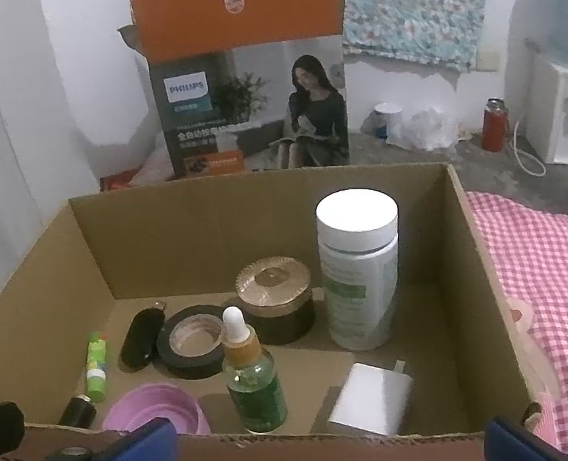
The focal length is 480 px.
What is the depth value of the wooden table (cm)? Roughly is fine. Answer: I can't spot any wooden table.
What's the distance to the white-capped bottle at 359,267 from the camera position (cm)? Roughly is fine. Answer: Somewhere near 28 cm.
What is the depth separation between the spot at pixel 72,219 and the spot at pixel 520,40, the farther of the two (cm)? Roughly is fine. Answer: The spot at pixel 520,40 sits 105 cm further back.
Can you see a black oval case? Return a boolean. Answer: True
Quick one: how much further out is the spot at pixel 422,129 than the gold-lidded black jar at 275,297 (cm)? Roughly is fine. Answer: The spot at pixel 422,129 sits 119 cm further back.
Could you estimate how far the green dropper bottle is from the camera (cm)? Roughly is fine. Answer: The camera is 25 cm from the green dropper bottle.
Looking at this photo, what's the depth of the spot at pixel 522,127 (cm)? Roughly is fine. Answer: Somewhere near 155 cm.
